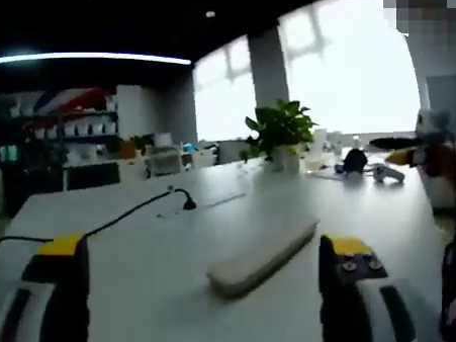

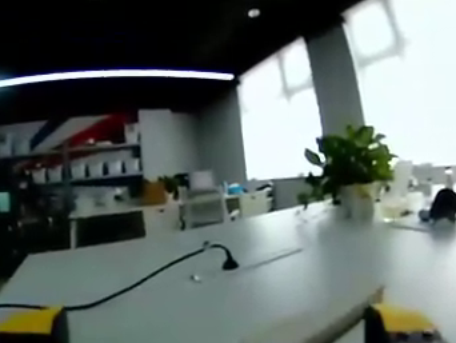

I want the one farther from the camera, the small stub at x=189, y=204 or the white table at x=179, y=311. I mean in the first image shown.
the small stub
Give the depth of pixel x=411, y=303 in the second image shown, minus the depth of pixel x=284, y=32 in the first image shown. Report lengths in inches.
-89.5 inches
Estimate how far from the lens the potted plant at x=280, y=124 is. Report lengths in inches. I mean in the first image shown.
approx. 40.9 inches
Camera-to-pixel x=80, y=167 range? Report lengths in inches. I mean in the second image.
approx. 176.0 inches
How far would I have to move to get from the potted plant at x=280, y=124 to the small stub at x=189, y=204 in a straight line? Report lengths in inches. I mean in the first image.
approx. 26.6 inches
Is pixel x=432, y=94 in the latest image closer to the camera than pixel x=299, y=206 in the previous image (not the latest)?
no
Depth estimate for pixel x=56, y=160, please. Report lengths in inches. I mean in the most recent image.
approx. 171.8 inches
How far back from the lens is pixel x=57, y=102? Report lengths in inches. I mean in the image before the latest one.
approx. 138.0 inches
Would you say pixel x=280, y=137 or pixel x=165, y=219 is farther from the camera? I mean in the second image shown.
pixel x=280, y=137
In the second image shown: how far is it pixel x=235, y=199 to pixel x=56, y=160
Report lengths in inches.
approx. 132.8 inches
